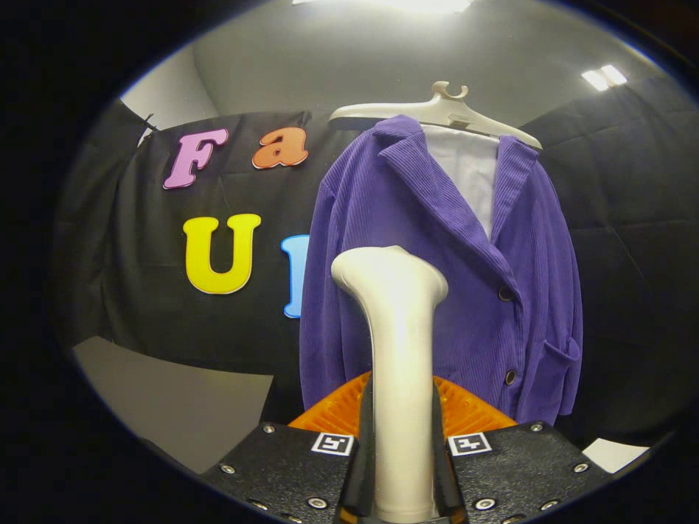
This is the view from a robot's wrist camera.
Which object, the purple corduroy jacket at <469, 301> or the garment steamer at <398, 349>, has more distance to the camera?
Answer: purple corduroy jacket
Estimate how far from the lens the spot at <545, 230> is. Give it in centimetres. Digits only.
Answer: 24.5
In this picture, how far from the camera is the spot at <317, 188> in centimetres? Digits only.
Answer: 85.5
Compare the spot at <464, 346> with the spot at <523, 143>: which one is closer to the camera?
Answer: spot at <464, 346>
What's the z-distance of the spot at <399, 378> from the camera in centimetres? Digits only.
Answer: 10.4
